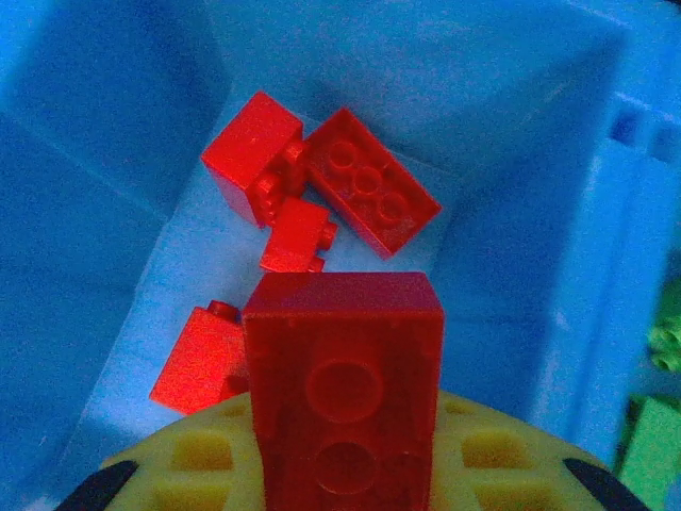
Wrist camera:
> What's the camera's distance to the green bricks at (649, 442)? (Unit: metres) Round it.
Close to 0.17 metres.
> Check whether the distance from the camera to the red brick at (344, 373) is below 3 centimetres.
no
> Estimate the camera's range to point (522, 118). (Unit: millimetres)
It's about 140 millimetres away.
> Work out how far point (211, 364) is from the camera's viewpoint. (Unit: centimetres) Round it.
I'd say 16 centimetres.
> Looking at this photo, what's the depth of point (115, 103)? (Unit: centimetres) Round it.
Estimated at 13 centimetres.
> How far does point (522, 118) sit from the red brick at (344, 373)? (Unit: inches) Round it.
5 inches
